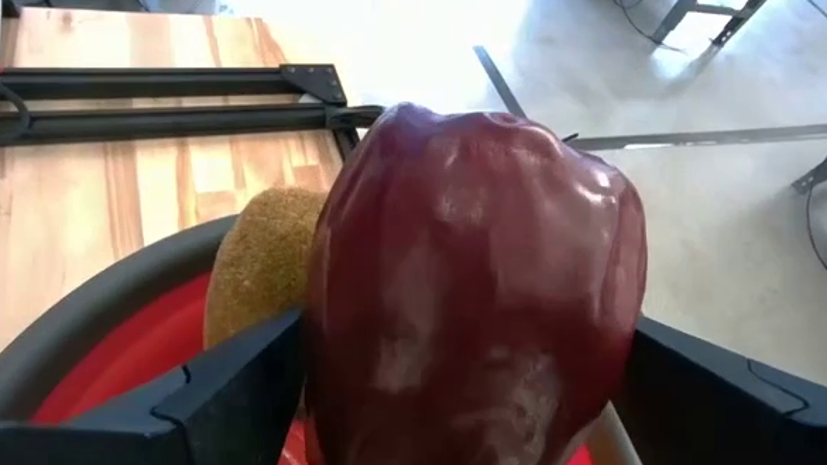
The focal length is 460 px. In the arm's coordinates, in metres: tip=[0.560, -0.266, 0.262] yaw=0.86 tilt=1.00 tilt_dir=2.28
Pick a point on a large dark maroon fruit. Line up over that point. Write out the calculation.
Large dark maroon fruit: pixel (479, 282)
Where the gripper would land: (462, 329)
Offset right in the image: about -0.008 m (as if seen from straight overhead; perspective puts the point's pixel right of the landing spot)
Offset up in the image: about -0.007 m (as if seen from straight overhead; perspective puts the point's pixel above the landing spot)
Image right, in the arm's axes = (cos(yaw), sin(yaw)) = (cos(0.86), sin(0.86)) = (0.652, 0.758)
Image up, in the arm's axes = (-sin(yaw), cos(yaw)) = (-0.758, 0.652)
Move = offset right * image right + offset up * image up = -0.008 * (0.652, 0.758) + (-0.007) * (-0.758, 0.652) = (0.000, -0.011) m
New position = tip + move = (0.560, -0.266) + (0.000, -0.011) = (0.560, -0.277) m
Length of the move = sqrt(0.000^2 + (-0.011)^2) = 0.011 m
Lined up before the move (within 0.02 m)? 0.011 < 0.02, so yes
